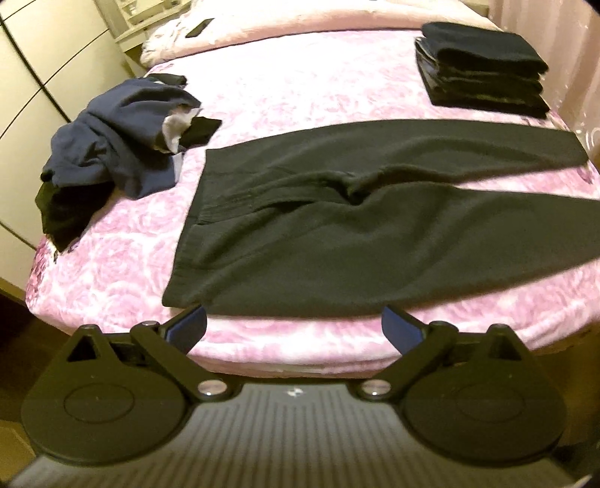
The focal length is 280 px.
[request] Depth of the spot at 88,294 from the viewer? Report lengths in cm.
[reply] 44.0 cm from the camera.
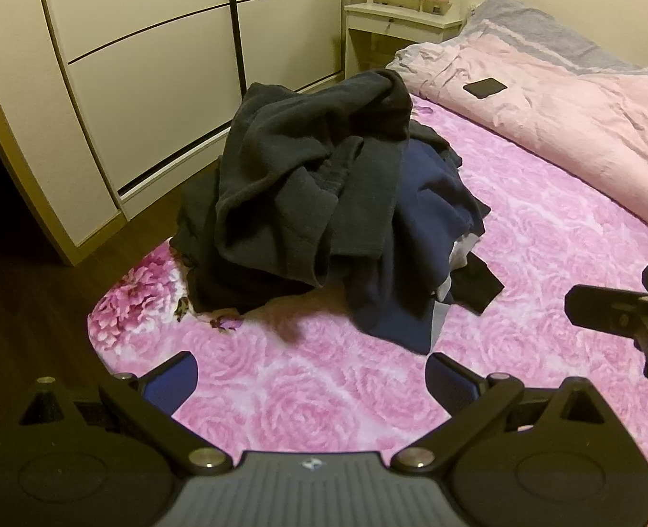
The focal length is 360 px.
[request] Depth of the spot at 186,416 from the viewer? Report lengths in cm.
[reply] 39.0 cm from the camera.
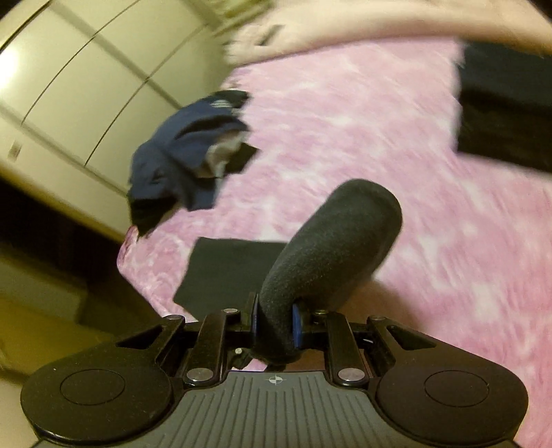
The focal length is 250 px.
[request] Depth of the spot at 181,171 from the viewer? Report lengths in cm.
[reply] 68.9 cm from the camera.
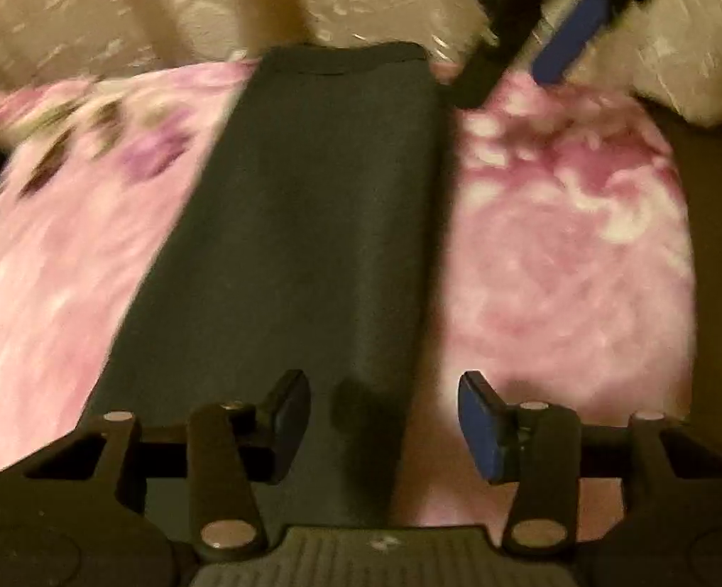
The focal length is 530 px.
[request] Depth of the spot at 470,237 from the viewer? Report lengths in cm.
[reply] 21.0 cm from the camera.
